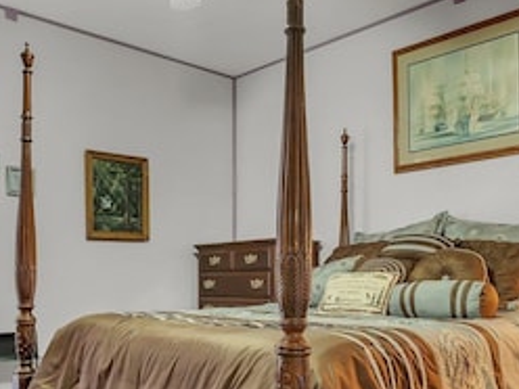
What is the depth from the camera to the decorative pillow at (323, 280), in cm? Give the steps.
Opposite edges: (361, 255), (310, 306)
Actual span parallel to the image plane ≈ 34.8 cm
Span in the image = √((361 - 310)² + (306 - 255)²) = 72 px
Focal length ≈ 630 px
Depth = focal length × actual span / span in the image = 630 × 34.8 / 72 = 304.5 cm
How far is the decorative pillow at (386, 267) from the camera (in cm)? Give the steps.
Opposite edges: (361, 260), (408, 273)
Actual span parallel to the image plane ≈ 21.7 cm
Span in the image = √((408 - 361)² + (273 - 260)²) = 49 px
Depth = focal length × actual span / span in the image = 630 × 21.7 / 49 = 279.0 cm
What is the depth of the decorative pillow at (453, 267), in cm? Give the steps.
Opposite edges: (408, 274), (489, 276)
Actual span parallel to the image plane ≈ 33.8 cm
Span in the image = √((489 - 408)² + (276 - 274)²) = 81 px
Depth = focal length × actual span / span in the image = 630 × 33.8 / 81 = 262.9 cm
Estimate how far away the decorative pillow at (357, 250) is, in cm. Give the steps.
Opposite edges: (326, 257), (382, 249)
Actual span parallel to the image plane ≈ 28.8 cm
Span in the image = √((382 - 326)² + (257 - 249)²) = 57 px
Depth = focal length × actual span / span in the image = 630 × 28.8 / 57 = 318.3 cm
